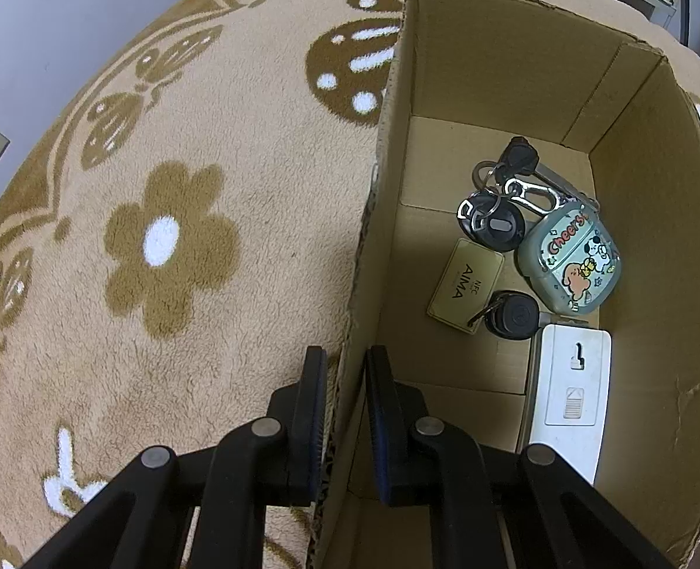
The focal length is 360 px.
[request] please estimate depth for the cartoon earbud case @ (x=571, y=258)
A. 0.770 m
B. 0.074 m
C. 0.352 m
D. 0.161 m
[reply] D
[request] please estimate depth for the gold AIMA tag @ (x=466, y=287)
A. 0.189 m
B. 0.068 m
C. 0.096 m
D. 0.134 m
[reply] A
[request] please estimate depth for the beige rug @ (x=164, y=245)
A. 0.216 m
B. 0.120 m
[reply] A
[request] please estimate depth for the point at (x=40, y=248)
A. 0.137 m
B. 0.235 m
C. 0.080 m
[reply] B
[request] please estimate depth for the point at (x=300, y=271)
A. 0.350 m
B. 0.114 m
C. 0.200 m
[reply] C
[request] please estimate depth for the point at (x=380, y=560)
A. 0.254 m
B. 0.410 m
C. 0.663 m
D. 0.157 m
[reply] D
